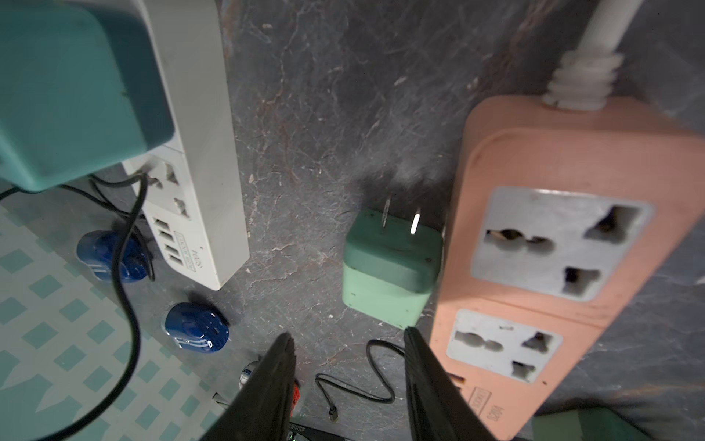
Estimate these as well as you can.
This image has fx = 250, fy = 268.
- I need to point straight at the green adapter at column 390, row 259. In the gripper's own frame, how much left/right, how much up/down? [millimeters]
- 17 mm right, then 27 mm up
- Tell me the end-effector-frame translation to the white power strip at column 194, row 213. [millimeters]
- 81 mm left, then 30 mm up, then 53 mm forward
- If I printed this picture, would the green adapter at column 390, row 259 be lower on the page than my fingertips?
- no
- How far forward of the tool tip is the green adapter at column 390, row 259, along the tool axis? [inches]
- 0.8 in
